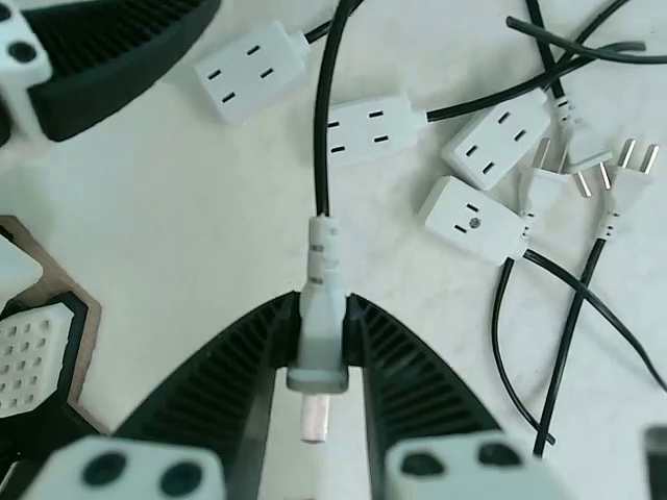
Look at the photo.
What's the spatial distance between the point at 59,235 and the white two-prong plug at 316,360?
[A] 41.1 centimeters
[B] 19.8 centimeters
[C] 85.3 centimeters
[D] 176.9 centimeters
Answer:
[B]
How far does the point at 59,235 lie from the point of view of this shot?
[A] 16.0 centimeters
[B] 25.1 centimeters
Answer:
[B]
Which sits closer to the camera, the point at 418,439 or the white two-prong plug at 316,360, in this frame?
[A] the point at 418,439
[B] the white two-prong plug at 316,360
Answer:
[A]
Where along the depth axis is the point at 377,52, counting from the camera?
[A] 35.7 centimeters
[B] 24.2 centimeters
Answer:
[B]
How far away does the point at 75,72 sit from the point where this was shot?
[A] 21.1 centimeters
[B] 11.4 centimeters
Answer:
[B]
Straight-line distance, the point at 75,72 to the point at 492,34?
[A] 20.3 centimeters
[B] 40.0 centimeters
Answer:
[A]
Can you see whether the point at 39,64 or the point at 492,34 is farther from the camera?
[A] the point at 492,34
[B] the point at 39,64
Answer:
[A]
